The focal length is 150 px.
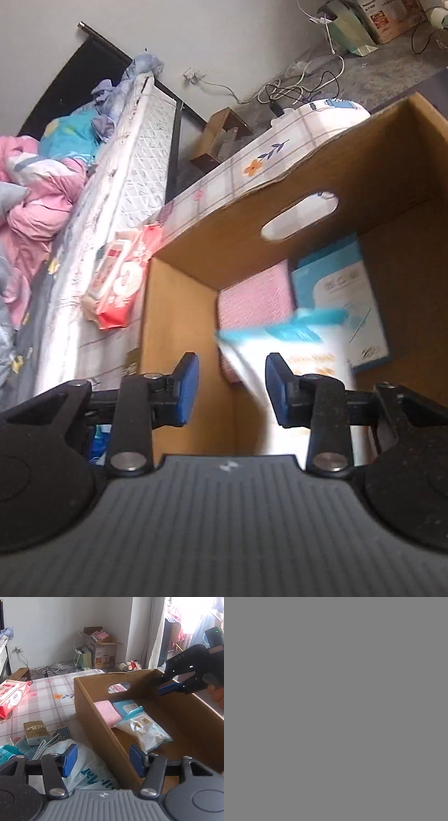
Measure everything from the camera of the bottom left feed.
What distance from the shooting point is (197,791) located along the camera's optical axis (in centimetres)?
5.5

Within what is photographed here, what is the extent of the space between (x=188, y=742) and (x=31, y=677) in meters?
1.706

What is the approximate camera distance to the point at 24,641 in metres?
1.548

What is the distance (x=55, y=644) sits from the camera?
1774mm

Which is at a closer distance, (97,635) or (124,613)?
(124,613)

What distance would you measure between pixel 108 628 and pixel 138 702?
1669mm

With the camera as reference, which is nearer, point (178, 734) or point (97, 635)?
point (178, 734)

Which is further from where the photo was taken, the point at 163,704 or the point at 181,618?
the point at 181,618

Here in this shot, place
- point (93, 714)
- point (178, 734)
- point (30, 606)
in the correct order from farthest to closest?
point (30, 606)
point (178, 734)
point (93, 714)

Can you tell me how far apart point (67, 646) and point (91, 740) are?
1.838m

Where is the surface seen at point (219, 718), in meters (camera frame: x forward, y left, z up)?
(0.324, -0.277, -0.022)

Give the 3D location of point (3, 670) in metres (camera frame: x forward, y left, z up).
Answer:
(1.184, 1.040, 0.380)

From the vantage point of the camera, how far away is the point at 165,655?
2.065m

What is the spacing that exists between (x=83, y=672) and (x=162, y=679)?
0.487 m

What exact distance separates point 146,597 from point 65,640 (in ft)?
3.780

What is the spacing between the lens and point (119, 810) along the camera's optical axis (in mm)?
49

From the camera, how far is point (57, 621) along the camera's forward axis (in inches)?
63.13

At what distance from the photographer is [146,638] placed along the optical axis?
1673 mm

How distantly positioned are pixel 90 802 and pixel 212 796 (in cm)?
5.4

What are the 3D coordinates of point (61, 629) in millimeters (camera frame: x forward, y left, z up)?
(1694, 631, 1012)

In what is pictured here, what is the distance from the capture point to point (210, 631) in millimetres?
220

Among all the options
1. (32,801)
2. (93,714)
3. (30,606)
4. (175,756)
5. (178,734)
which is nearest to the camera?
(32,801)

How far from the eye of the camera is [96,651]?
1726 mm
